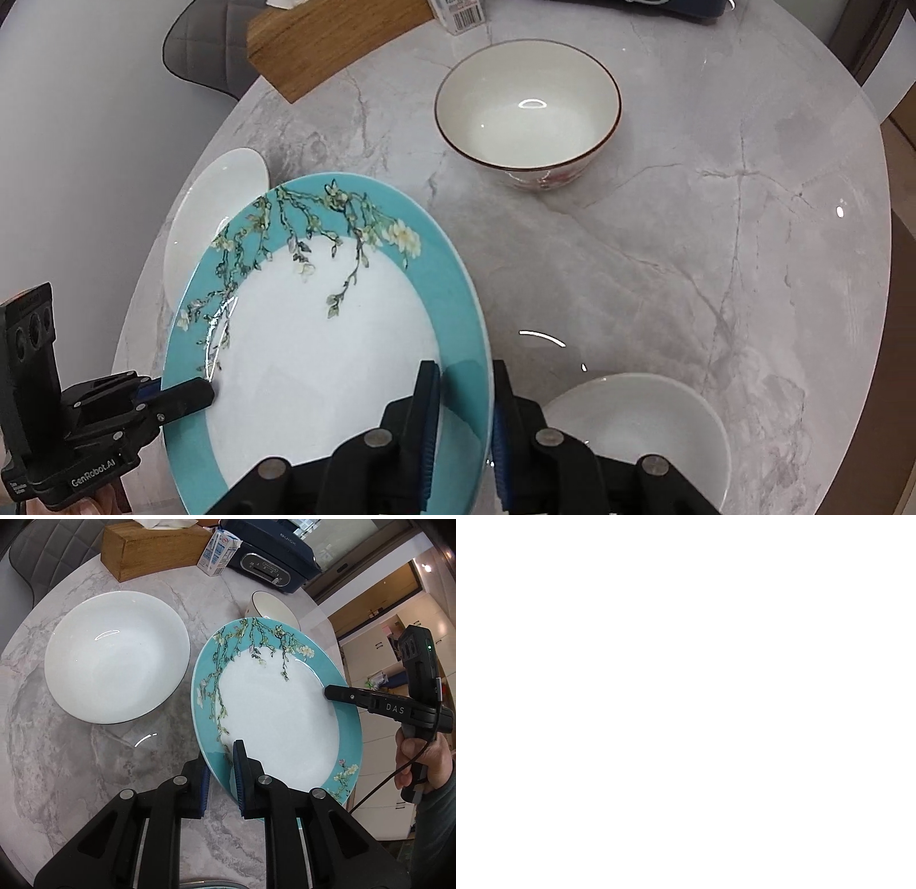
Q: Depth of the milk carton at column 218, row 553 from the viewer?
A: Roughly 24.0 cm from the viewpoint.
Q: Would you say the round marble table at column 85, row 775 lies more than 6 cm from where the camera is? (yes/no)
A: yes
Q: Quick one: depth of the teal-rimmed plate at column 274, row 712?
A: 16.9 cm.
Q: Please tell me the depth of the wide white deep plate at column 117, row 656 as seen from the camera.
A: Depth: 18.1 cm.
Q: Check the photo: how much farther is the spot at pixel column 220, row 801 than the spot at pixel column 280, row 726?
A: By about 4.0 cm.
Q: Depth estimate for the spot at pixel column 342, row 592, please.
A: 110.5 cm.
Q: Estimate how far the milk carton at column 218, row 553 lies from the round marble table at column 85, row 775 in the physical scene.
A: Estimated: 40.2 cm.
